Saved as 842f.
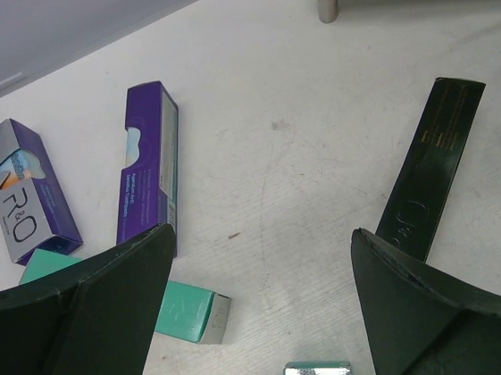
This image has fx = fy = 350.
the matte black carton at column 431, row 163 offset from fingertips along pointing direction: 11.6 centimetres
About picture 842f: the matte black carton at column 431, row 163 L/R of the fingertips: right
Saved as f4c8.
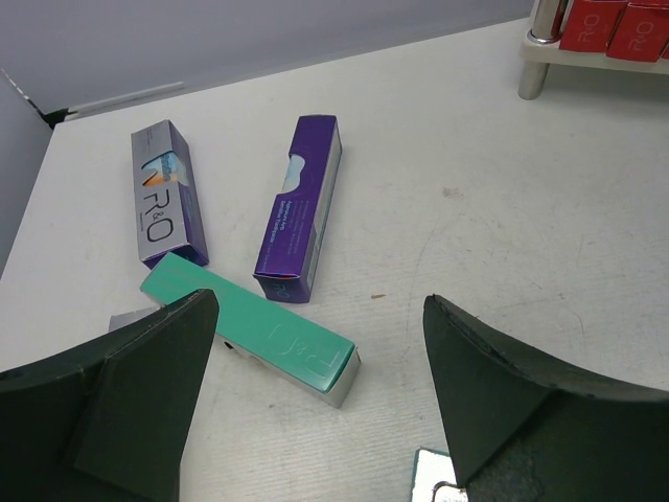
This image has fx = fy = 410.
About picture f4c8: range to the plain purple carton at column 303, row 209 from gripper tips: 21.3 centimetres
